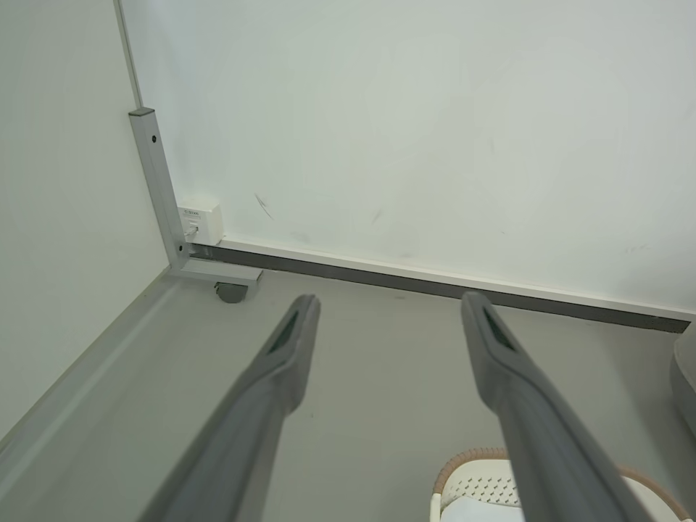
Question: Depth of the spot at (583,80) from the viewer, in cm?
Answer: 56.9 cm or so.

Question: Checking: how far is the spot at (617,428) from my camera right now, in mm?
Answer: 569 mm, roughly.

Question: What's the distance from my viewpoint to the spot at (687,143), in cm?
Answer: The camera is 57.7 cm from the spot at (687,143).

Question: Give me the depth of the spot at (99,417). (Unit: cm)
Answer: About 56.4 cm from the camera.

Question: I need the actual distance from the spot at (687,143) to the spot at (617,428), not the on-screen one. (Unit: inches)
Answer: About 21.2 in.

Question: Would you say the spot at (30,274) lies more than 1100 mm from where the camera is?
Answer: no

